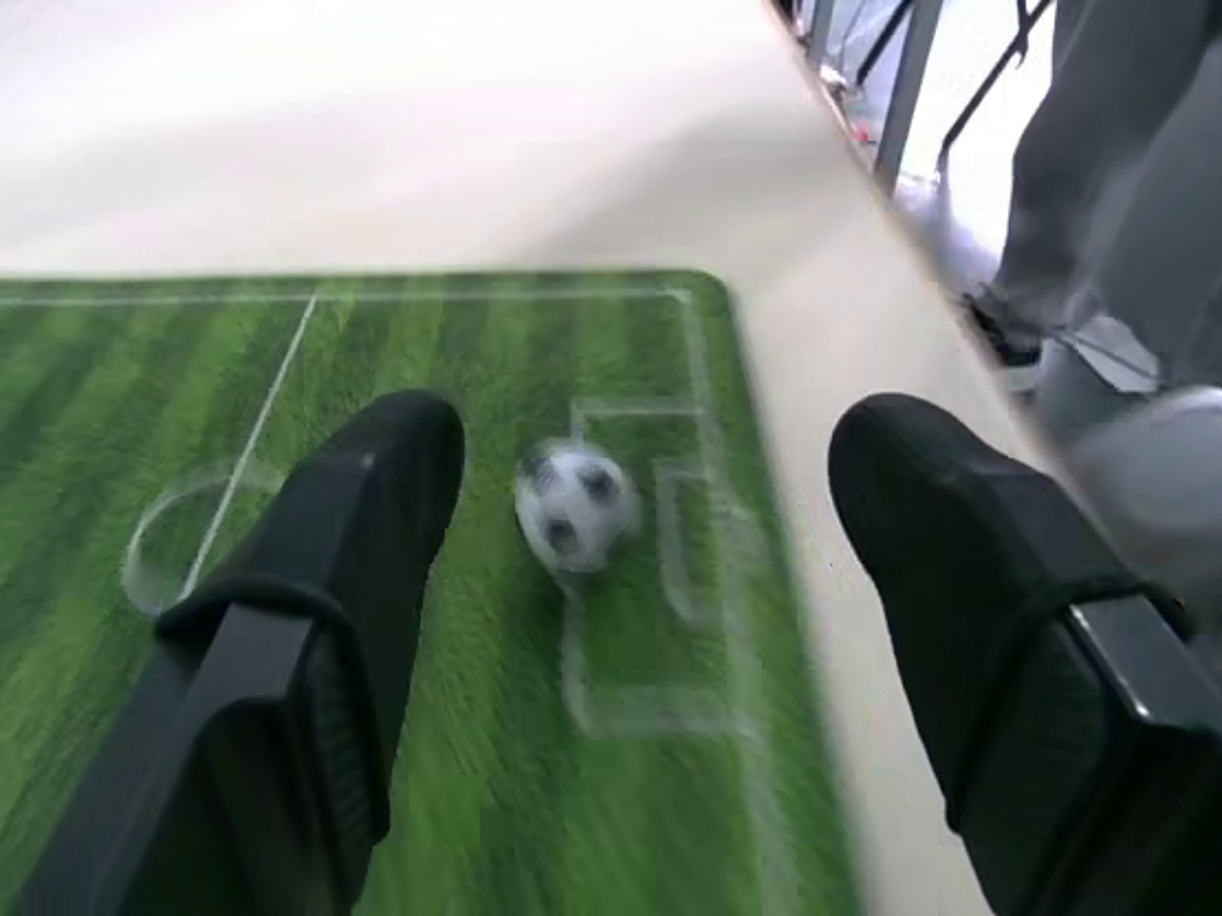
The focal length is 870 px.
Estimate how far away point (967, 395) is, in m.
0.208
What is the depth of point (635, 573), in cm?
16.7
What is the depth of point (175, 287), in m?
0.264
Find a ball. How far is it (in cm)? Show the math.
Position in the image: (575, 505)
Edge pixels: (529, 547), (615, 462)
Size in pixels = sqrt((615 - 529)**2 + (547 - 462)**2) = 121 px
Physical size ~ 2.4 cm
Depth = focal length * physical size / size in pixels = 870 * 2.4 / 121 = 17.3 cm
